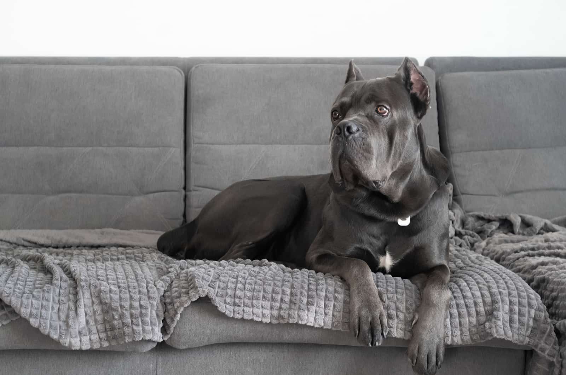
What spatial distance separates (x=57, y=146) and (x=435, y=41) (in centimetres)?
225

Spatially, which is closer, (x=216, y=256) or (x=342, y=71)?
(x=216, y=256)

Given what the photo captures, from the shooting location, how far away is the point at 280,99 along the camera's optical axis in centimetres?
280

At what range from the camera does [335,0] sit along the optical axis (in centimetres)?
338

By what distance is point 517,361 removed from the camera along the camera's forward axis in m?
1.76

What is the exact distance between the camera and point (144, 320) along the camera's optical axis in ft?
5.34

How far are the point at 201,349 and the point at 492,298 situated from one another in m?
0.89

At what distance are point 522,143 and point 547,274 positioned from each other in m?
1.15

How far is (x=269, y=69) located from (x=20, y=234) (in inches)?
55.2

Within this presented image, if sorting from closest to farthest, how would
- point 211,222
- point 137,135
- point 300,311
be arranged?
point 300,311
point 211,222
point 137,135

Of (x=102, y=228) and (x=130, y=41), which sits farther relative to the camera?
(x=130, y=41)

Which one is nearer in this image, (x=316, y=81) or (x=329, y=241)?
(x=329, y=241)

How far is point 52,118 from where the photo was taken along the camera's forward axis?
8.91 feet

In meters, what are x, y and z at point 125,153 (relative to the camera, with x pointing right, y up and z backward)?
(-0.77, 0.17, -2.73)

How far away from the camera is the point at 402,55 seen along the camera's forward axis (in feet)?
11.1

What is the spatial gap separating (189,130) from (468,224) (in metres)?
1.42

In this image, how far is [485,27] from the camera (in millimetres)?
3418

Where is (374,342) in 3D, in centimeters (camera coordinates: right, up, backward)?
(25, -43, -155)

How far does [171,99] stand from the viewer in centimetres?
280

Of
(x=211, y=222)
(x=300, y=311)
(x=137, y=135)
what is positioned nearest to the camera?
(x=300, y=311)

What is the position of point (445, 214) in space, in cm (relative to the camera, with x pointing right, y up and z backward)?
(57, -10, -196)

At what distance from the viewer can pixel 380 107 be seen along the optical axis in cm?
177

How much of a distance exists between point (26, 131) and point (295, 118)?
131cm
